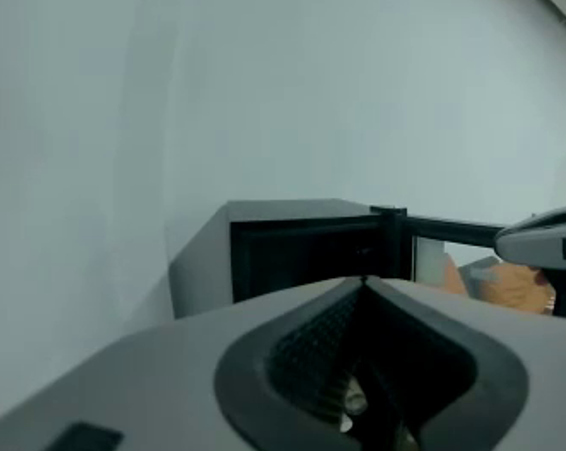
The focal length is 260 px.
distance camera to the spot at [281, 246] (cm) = 60.7
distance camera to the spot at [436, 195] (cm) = 102.3
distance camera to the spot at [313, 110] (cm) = 83.6
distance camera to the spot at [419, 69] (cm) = 87.6
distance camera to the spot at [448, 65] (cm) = 90.0
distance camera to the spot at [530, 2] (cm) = 92.1
